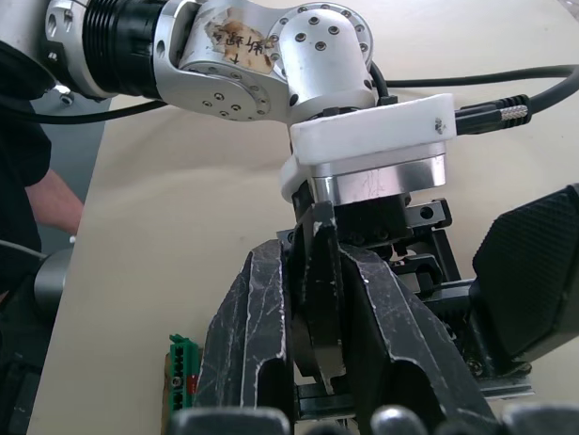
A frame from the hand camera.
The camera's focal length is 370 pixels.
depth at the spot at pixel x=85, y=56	19.4 centimeters
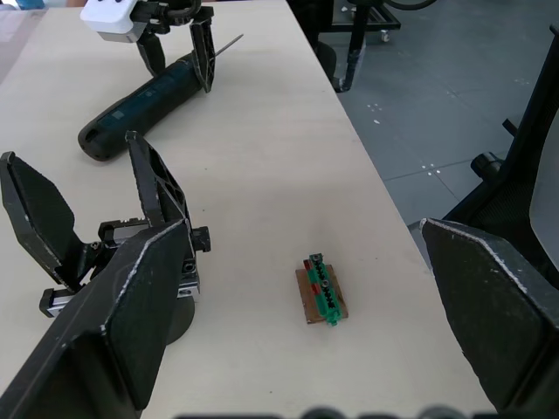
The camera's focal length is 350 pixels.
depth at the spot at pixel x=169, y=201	14.4 centimeters
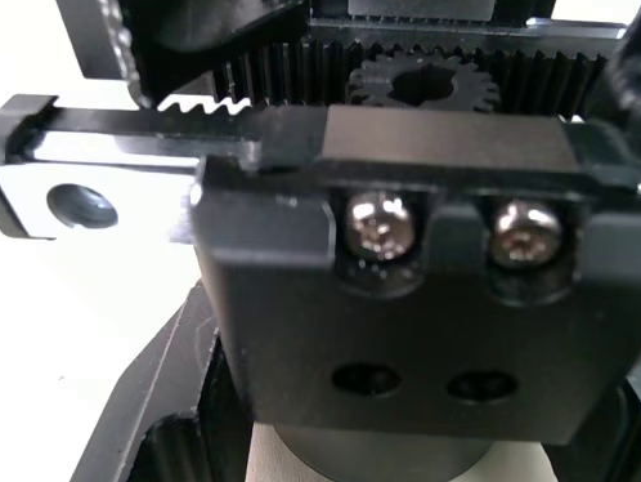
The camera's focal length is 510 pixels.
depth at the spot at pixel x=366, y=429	6.3 centimeters
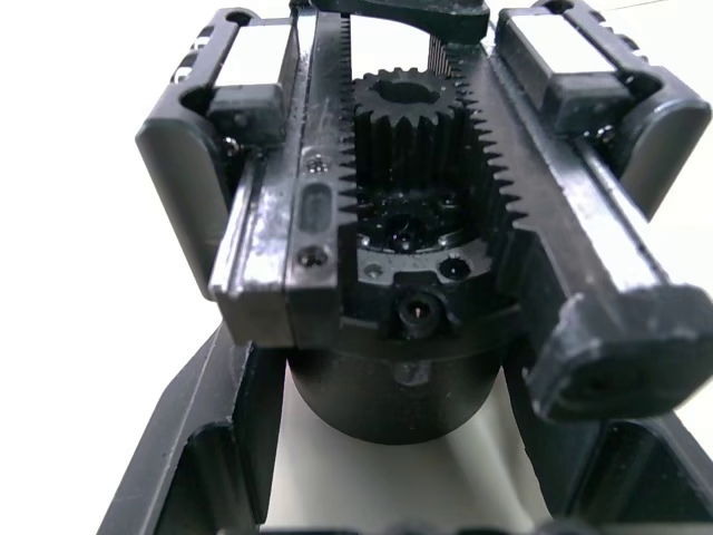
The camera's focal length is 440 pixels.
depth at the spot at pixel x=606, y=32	6.2 centimeters
